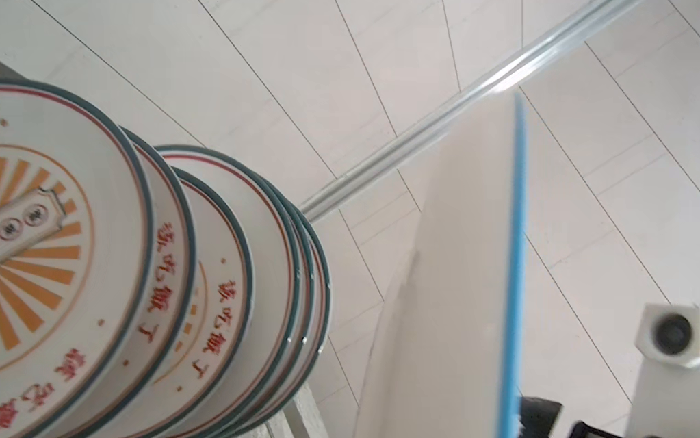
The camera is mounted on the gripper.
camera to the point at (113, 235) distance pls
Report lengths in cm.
21.7 cm
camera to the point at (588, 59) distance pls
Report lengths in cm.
85.4 cm
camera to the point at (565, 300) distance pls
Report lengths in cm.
72.8 cm
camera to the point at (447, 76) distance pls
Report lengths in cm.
83.4 cm
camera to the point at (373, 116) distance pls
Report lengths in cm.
82.5 cm
